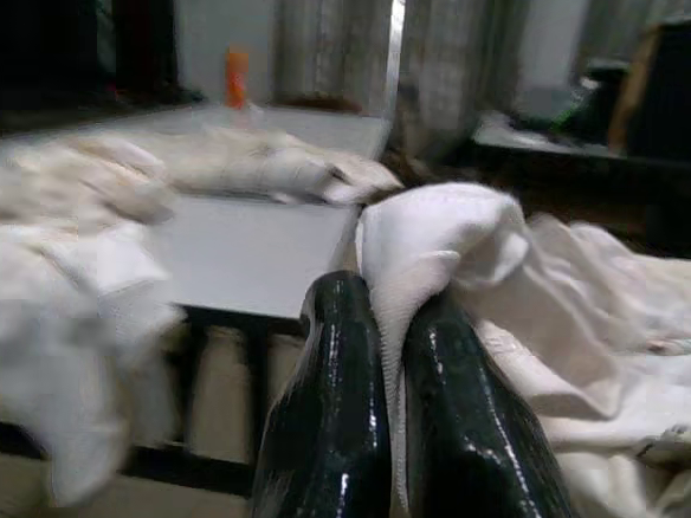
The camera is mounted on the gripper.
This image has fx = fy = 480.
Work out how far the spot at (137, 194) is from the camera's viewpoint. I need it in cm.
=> Approximately 49.2 centimetres.
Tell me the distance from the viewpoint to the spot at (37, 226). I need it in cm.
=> It's about 41.7 centimetres away.
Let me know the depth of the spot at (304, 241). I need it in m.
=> I'd say 0.494 metres.
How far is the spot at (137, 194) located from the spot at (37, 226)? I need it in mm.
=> approx 101 millimetres
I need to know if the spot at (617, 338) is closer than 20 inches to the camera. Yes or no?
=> yes
